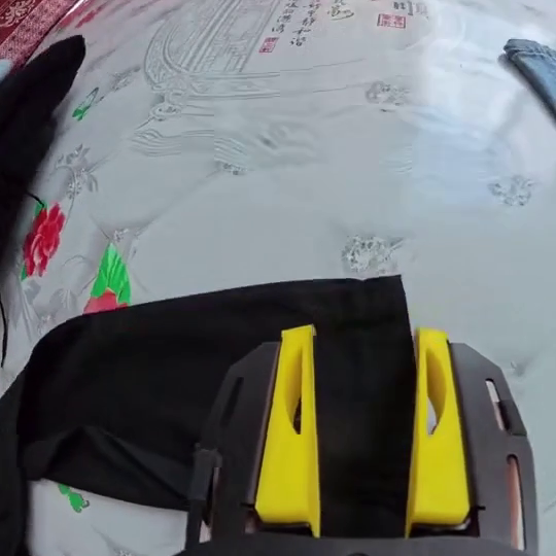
Query: How far away from the viewer does the spot at pixel column 348, row 202 sit?
Result: 19.4 cm
Query: how about the spot at pixel column 393, row 123, is it farther than 36 cm from the camera
Write 1 for yes and 0 for no.
Result: 0
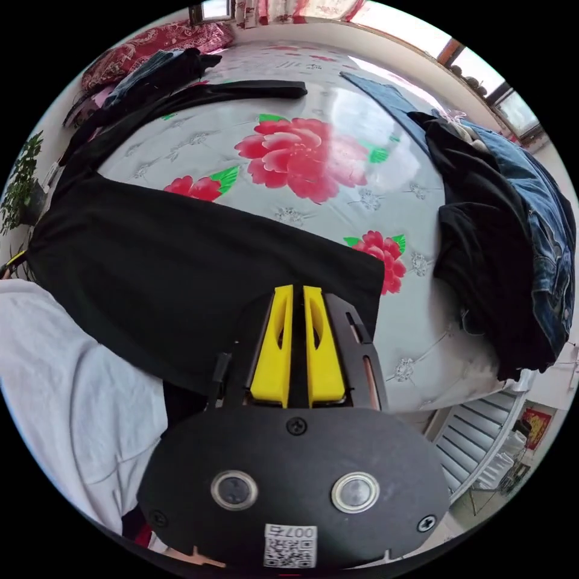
Query: How far away from the viewer does the spot at pixel column 294, row 417 sit?
Result: 4.7 cm
Query: how about the spot at pixel column 440, row 313, is it farther than 10 cm from the camera
Write 1 for yes and 0 for no.
Result: 1
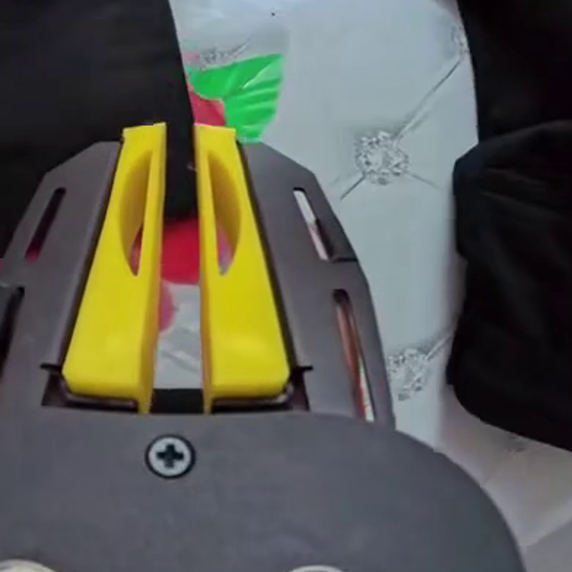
Query: How far away from the viewer does the spot at pixel column 318, row 3 sit?
Result: 25.4 cm
Query: how about the spot at pixel column 454, row 216, is it farther than 20 cm from the camera
Write 1 for yes and 0 for no.
Result: 1
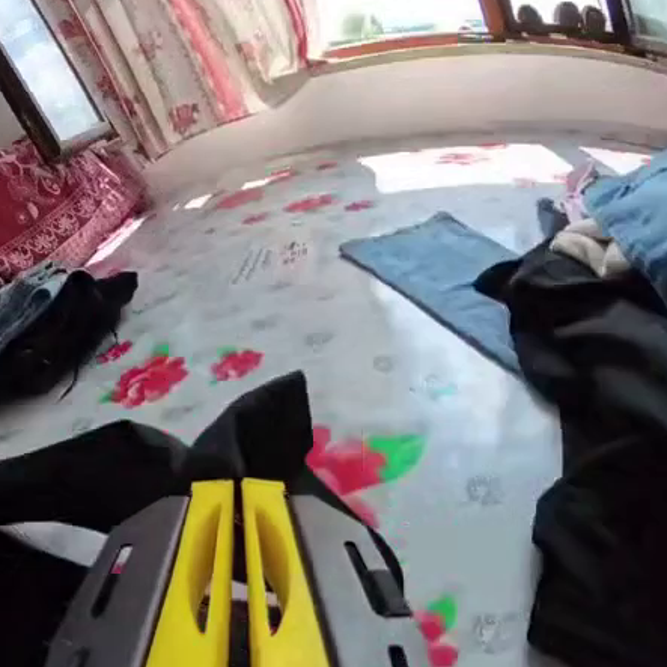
Query: How far away from the viewer does the spot at pixel column 298, row 277 sit?
Result: 88.6 cm
Query: how about the spot at pixel column 509, row 535, is it farther than 70 cm from the camera
Write 1 for yes and 0 for no.
Result: 0
